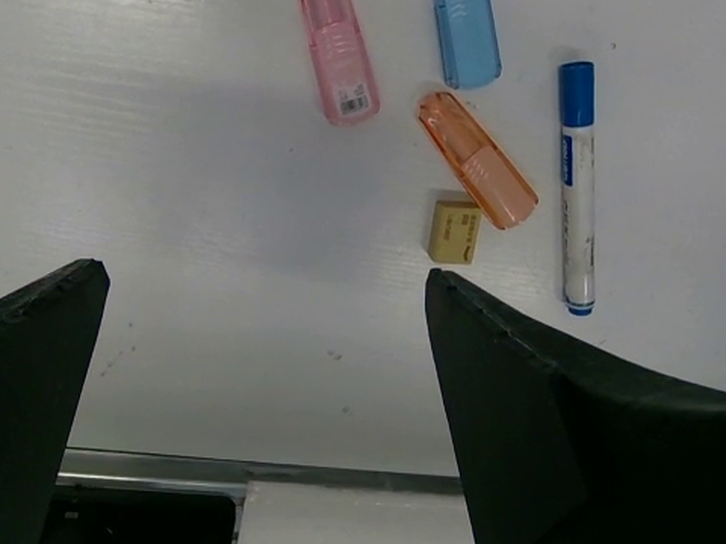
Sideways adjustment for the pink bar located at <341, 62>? right 3.1 cm
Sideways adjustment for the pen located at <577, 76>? right 14.8 cm
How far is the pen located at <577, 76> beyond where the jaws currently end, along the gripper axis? 15.6 cm
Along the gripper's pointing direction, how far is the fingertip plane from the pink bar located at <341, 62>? 15.0 cm
